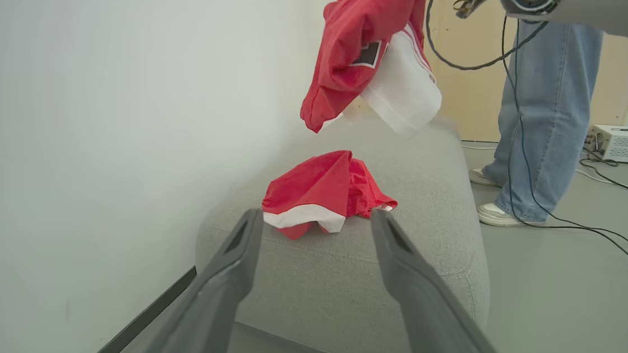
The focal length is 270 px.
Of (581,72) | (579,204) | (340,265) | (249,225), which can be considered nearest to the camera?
(249,225)

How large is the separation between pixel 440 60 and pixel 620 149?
48.12 inches

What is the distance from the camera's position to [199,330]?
2.45 inches

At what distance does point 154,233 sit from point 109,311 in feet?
0.702

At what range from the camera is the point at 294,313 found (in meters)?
0.480

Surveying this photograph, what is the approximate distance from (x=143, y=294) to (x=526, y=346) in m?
0.992

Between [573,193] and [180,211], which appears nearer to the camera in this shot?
[180,211]

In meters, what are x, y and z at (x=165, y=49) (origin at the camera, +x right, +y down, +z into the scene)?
(-0.384, -0.328, 0.719)

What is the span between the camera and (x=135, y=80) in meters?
0.661

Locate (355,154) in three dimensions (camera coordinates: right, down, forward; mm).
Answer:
(122, -63, 789)

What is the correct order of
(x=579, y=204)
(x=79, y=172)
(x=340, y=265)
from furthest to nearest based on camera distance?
(x=579, y=204)
(x=79, y=172)
(x=340, y=265)

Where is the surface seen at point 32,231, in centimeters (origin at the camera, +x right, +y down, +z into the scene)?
(-54.4, 10.5, 49.9)

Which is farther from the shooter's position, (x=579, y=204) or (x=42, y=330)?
(x=579, y=204)

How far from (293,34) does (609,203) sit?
5.439 ft

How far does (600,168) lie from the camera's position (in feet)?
4.826

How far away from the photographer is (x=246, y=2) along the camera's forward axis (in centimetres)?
96.9

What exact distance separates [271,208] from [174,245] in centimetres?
48.3

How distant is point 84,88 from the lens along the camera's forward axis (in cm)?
56.8

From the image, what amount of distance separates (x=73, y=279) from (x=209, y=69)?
0.659 meters

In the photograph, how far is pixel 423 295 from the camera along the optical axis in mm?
66

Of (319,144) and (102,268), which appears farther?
(319,144)

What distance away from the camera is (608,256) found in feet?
2.748

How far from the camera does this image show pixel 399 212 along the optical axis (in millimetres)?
491
